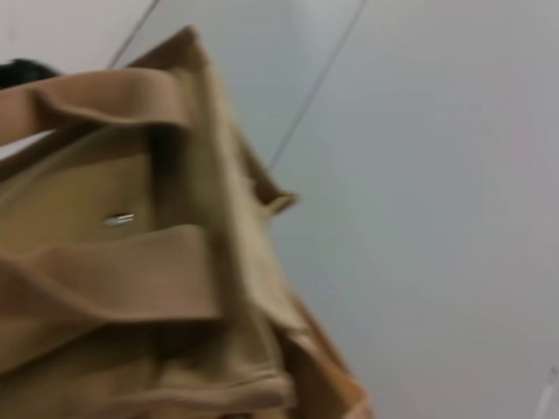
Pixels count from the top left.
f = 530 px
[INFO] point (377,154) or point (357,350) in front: point (357,350)
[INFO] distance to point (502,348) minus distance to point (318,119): -21.2 centimetres
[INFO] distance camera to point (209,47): 85.2 centimetres
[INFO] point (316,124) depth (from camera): 70.8 centimetres
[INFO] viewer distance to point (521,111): 61.2 centimetres
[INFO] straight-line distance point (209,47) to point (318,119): 25.8 centimetres
